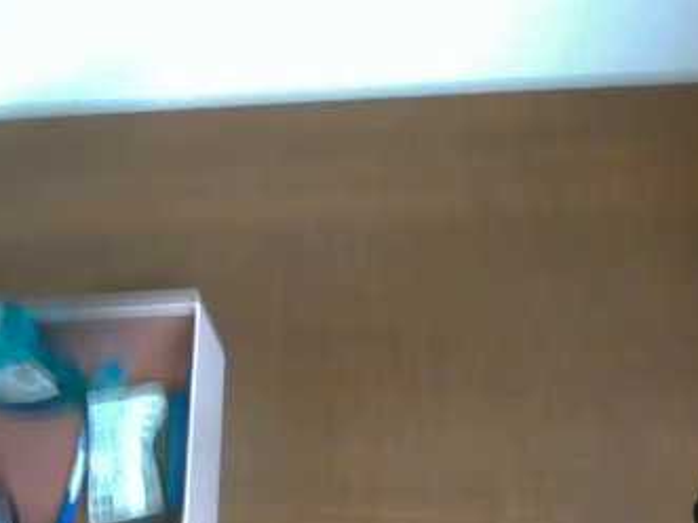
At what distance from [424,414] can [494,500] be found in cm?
7.6

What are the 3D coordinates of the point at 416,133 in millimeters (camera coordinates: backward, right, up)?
(-654, 63, 121)

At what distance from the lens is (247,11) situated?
0.596 m

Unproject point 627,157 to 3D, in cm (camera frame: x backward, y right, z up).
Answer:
(-62.9, 24.9, 9.4)

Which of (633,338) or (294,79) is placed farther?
(294,79)

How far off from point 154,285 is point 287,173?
16.0 cm

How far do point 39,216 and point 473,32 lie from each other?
0.429 meters

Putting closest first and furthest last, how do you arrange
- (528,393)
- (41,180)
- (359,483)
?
(359,483) < (528,393) < (41,180)

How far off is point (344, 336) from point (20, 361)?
23.7 centimetres

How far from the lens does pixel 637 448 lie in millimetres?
486

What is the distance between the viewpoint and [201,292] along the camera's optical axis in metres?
0.566

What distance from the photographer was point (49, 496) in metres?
0.476

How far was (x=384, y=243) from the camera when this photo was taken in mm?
588

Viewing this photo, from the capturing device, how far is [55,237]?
23.63 inches

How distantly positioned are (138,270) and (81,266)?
0.052m

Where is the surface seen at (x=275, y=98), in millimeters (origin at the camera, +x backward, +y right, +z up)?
(-684, -75, 163)

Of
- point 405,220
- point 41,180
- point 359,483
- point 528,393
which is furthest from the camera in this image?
point 41,180

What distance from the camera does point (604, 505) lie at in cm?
46.5

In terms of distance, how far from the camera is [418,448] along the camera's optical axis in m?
0.490

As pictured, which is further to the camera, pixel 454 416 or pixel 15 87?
pixel 15 87

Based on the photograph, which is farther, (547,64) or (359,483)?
(547,64)

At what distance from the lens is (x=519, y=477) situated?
477 millimetres

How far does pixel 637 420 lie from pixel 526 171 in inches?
9.34
